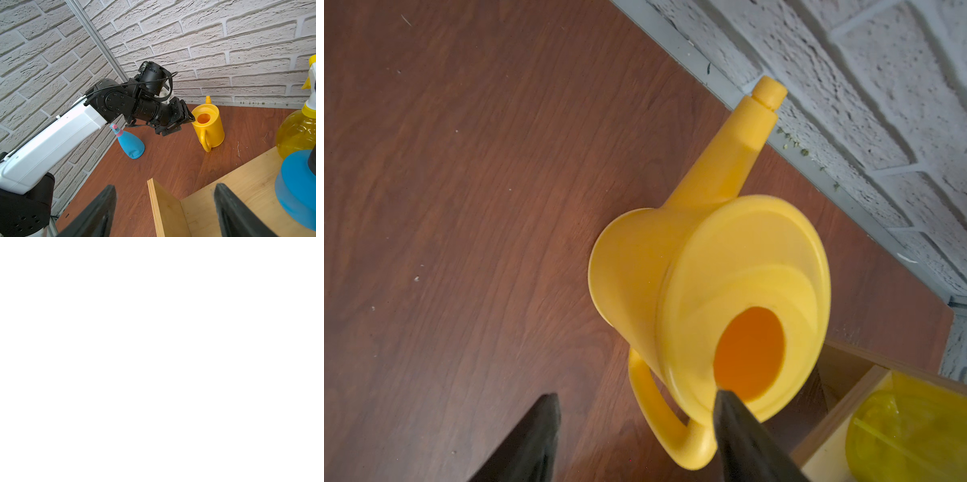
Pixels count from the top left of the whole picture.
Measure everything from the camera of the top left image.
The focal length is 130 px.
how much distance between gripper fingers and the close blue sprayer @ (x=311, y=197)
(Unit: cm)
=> The gap from the gripper tips to the close blue sprayer @ (x=311, y=197) is around 22.0cm.
